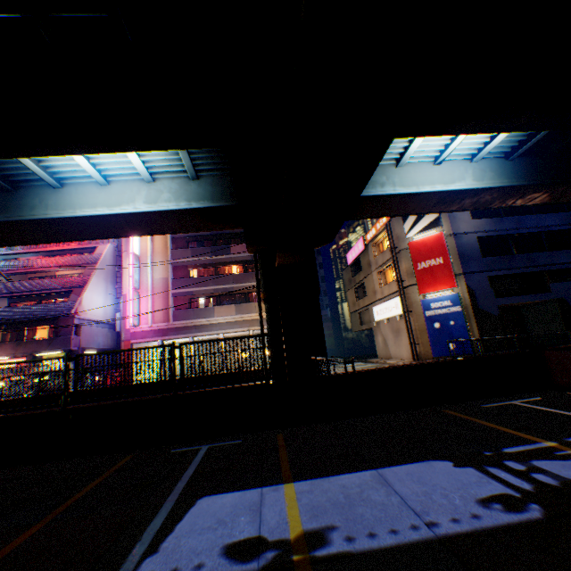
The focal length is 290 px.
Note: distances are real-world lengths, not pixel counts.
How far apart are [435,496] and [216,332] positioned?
26.2 m

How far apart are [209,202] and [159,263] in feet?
65.3

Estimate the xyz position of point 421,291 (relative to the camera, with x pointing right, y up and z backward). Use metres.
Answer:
(10.42, -0.44, -21.86)

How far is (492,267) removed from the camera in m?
20.5

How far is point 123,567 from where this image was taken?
2496 millimetres

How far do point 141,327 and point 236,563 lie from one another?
28.3 metres

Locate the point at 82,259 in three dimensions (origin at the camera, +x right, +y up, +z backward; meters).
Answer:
(-23.02, 2.98, -32.38)

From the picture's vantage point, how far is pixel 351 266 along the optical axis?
36344 mm

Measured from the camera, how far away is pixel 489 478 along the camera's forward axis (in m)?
3.25

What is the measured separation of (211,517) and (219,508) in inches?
7.7

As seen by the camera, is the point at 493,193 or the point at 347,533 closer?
the point at 347,533

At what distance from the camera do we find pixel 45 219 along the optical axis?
1102 cm

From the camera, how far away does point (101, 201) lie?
37.0 ft

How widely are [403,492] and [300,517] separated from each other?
119cm

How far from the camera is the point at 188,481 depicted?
415cm

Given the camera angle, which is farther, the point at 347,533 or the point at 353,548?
the point at 347,533

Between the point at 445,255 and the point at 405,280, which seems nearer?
the point at 445,255

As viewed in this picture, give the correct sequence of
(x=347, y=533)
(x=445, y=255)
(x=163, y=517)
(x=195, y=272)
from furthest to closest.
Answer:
1. (x=195, y=272)
2. (x=445, y=255)
3. (x=163, y=517)
4. (x=347, y=533)

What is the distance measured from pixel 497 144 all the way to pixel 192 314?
25.5 metres

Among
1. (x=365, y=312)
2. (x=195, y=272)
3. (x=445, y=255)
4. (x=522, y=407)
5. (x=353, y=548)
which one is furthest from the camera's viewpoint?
(x=365, y=312)

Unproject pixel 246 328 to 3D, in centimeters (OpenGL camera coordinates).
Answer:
(-381, -425, -2803)

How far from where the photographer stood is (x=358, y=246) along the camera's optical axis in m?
32.1

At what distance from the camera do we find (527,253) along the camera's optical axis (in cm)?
2097
